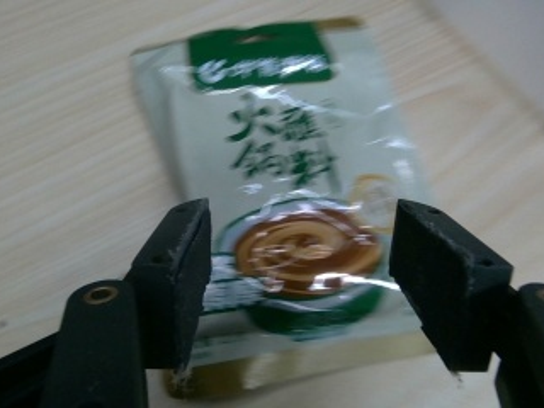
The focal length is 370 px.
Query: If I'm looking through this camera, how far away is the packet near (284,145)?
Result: Roughly 17.1 cm
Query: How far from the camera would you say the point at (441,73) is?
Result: Roughly 19.8 cm
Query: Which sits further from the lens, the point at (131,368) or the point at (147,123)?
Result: The point at (147,123)
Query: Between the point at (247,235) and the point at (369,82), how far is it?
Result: Roughly 10.9 cm
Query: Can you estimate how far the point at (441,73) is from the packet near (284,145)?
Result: Roughly 9.9 cm
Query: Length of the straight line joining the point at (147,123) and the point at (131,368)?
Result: Roughly 15.5 cm
